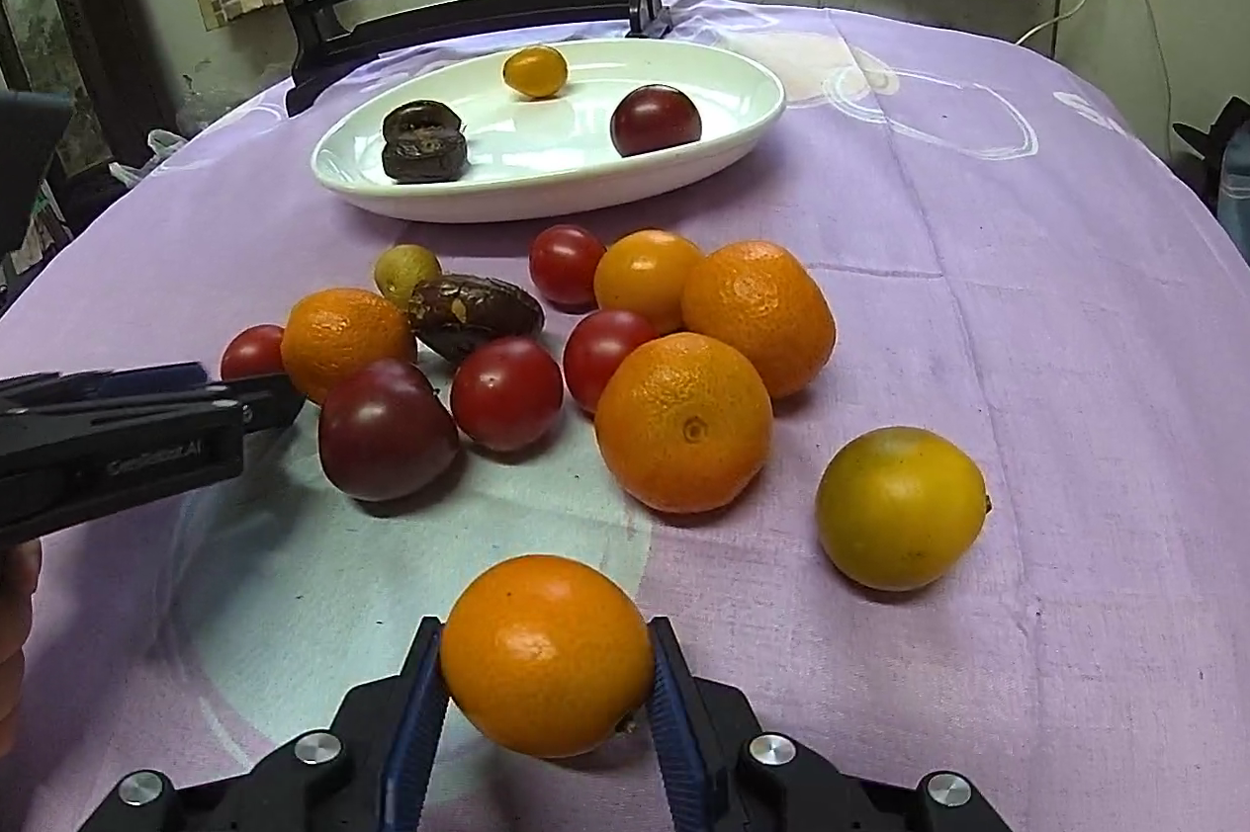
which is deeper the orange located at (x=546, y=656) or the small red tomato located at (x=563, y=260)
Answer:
small red tomato
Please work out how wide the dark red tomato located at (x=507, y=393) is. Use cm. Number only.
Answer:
3.1
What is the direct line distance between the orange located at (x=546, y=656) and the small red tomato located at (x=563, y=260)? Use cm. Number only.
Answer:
14.7
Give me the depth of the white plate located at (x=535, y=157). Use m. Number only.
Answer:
0.286
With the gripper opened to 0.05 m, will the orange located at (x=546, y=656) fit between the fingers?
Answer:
Yes.
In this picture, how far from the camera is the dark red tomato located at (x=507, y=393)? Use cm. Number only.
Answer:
16.1
